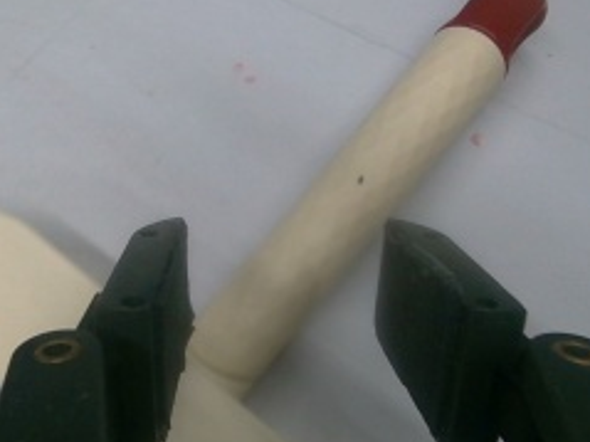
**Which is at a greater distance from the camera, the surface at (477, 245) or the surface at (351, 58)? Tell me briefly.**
That's the surface at (351, 58).

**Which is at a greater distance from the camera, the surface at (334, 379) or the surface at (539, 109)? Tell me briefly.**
That's the surface at (539, 109).

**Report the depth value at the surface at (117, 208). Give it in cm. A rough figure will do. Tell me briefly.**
Around 15 centimeters.

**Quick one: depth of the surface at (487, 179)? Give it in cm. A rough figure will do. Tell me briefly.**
16 centimeters from the camera.

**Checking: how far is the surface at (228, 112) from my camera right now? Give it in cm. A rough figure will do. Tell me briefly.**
Maybe 17 centimeters.

